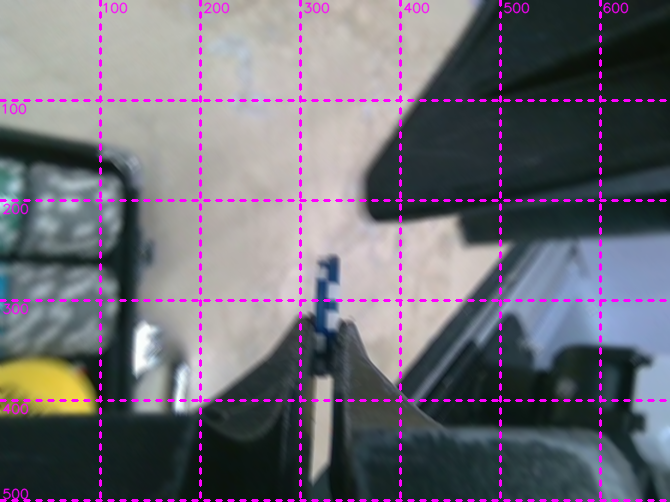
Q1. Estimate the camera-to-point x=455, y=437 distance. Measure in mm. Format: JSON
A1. {"answer_mm": 33}

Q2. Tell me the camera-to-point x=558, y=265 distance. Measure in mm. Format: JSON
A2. {"answer_mm": 577}

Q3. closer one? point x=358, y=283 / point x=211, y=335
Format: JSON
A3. {"answer": "point x=211, y=335"}

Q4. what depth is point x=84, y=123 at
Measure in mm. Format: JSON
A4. {"answer_mm": 241}

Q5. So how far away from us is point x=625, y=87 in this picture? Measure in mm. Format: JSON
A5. {"answer_mm": 77}

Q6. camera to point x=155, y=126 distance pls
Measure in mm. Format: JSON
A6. {"answer_mm": 265}

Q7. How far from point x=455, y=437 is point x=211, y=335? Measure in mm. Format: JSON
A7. {"answer_mm": 259}

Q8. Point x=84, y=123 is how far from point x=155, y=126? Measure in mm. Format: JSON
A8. {"answer_mm": 37}

